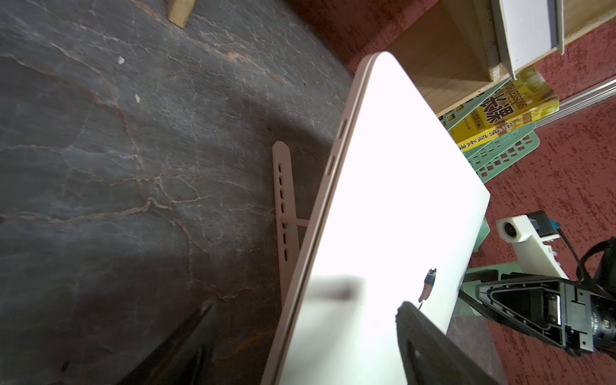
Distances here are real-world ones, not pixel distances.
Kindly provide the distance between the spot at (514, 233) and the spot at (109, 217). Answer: roughly 44.1 cm
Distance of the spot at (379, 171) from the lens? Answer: roughly 10.4 cm
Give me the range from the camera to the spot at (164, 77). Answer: roughly 17.3 cm
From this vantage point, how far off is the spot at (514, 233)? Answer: roughly 30.0 cm
